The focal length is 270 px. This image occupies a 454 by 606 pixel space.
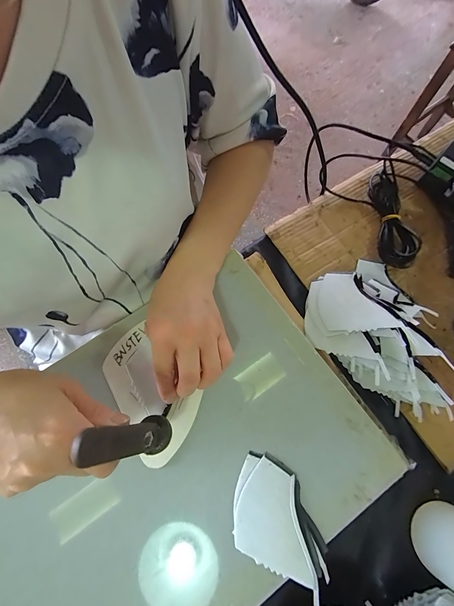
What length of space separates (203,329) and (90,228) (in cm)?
12.3

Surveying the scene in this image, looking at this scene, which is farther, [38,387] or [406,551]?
[406,551]

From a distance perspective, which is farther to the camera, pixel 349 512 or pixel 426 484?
pixel 426 484

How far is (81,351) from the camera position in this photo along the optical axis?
0.991 feet

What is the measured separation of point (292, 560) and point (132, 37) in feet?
1.330

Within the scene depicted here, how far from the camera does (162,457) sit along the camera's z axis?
26.0 cm

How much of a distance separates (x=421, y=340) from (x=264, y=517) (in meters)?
0.230

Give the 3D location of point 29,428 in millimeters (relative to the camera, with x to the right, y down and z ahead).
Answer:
(-126, 80, 173)

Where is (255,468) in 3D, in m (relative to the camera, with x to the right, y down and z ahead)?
(0.027, 0.157, 0.258)

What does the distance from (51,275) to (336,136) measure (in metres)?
1.507

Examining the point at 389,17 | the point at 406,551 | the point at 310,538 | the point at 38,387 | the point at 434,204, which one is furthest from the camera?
the point at 389,17

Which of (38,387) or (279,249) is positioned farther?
(279,249)

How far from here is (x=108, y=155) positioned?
7.29 inches

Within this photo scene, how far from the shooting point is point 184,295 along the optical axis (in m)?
0.259

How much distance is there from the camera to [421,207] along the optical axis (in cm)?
40.3

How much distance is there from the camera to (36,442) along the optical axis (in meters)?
0.170

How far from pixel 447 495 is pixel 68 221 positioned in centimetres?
44.8

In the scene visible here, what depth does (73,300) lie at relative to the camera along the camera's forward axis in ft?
0.806

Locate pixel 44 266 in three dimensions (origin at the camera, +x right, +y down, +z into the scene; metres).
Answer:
(-0.140, -0.028, 0.208)

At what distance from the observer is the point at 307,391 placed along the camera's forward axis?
0.930 ft

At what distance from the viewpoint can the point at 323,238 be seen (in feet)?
1.264

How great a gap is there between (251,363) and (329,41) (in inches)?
85.53

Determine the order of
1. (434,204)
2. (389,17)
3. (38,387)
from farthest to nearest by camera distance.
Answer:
(389,17) > (434,204) > (38,387)
